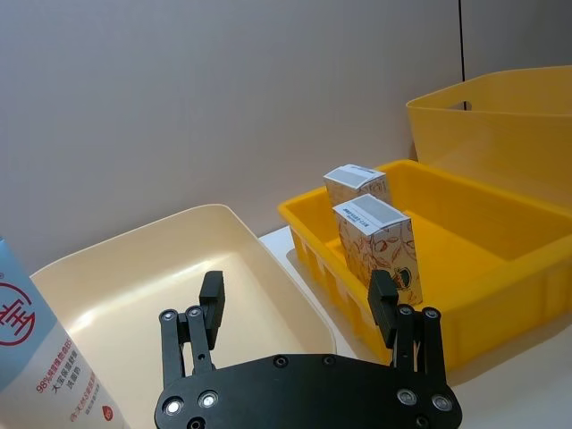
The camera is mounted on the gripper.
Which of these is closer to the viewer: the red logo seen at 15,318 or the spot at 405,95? the red logo seen at 15,318
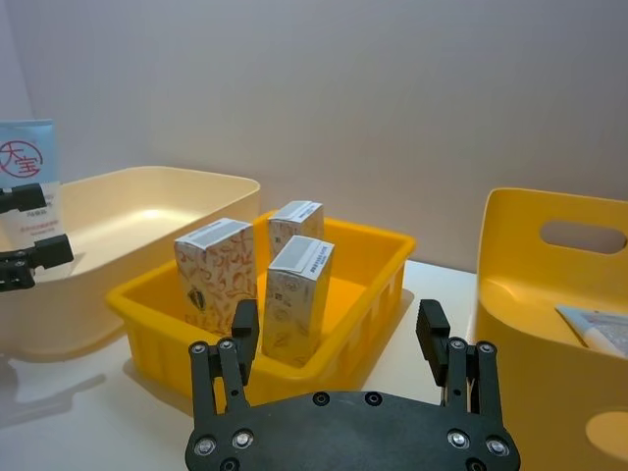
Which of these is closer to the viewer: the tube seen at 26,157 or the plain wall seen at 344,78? the tube
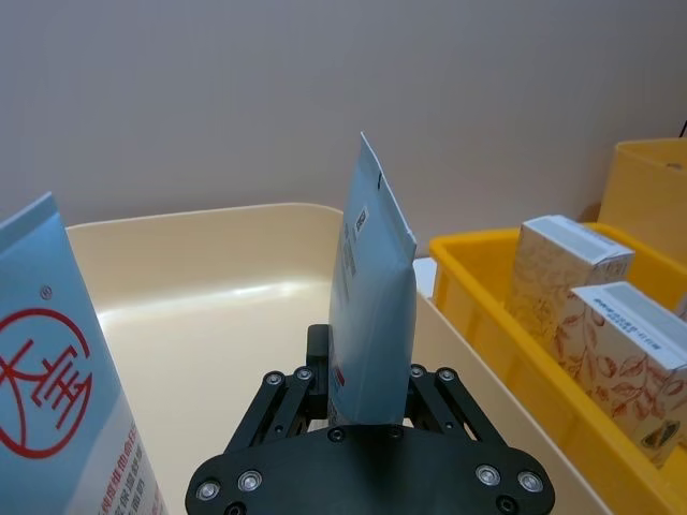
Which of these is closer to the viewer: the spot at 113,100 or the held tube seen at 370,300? the held tube seen at 370,300
